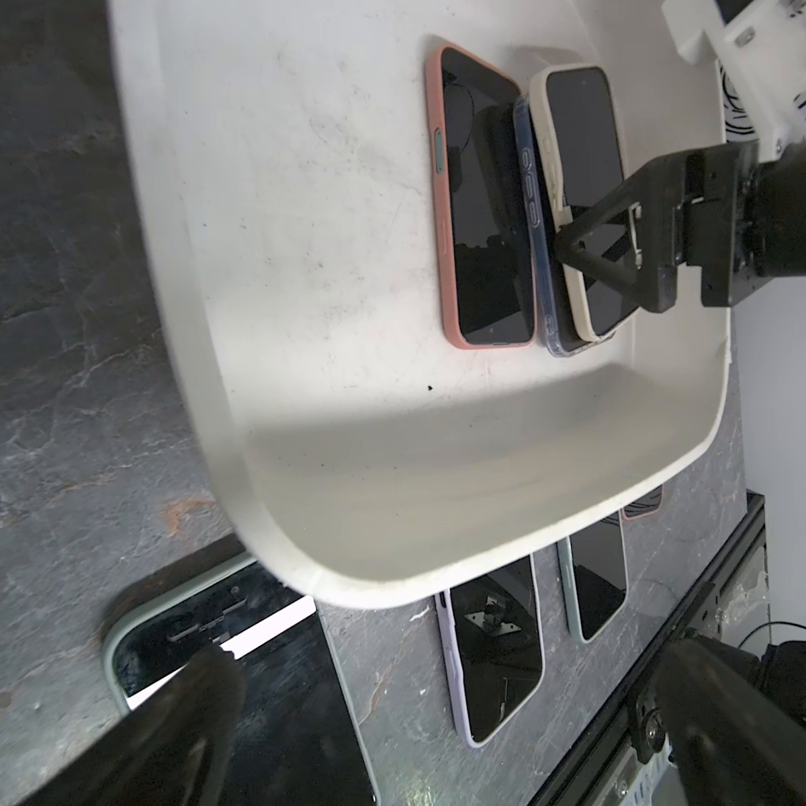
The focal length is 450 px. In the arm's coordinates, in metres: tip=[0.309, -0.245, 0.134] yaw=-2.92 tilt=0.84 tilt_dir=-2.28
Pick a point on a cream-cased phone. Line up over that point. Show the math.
Cream-cased phone: at (581, 119)
Where the gripper would land: (343, 596)
Gap right in the picture ≈ 0.188 m
Gap up in the picture ≈ 0.217 m
Picture right, in the arm's axes = (cos(yaw), sin(yaw)) = (cos(-2.92), sin(-2.92)) = (-0.976, -0.220)
Picture up, in the arm's axes = (-sin(yaw), cos(yaw)) = (0.220, -0.976)
Move = gap right × picture right + gap up × picture up = 0.188 × (-0.976, -0.220) + 0.217 × (0.220, -0.976) = (-0.136, -0.253) m
Goal = tip + move = (0.309, -0.245) + (-0.136, -0.253) = (0.173, -0.498) m
Distance to move = √((-0.136)² + (-0.253)²) = 0.287 m
Already lined up (within 0.02 m)? 0.287 ≥ 0.02, so no
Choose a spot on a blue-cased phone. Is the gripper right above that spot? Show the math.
Blue-cased phone: at (536, 208)
Where the gripper would land: (343, 596)
Gap right in the picture ≈ 0.162 m
Gap up in the picture ≈ 0.162 m
Picture right, in the arm's axes = (cos(yaw), sin(yaw)) = (cos(-2.92), sin(-2.92)) = (-0.976, -0.220)
Picture up, in the arm's axes = (-sin(yaw), cos(yaw)) = (0.220, -0.976)
Move = gap right × picture right + gap up × picture up = 0.162 × (-0.976, -0.220) + 0.162 × (0.220, -0.976) = (-0.122, -0.194) m
Goal = tip + move = (0.309, -0.245) + (-0.122, -0.194) = (0.187, -0.439) m
Distance to move = √((-0.122)² + (-0.194)²) = 0.229 m
Lined up (within 0.02 m)? 0.229 ≥ 0.02, so no
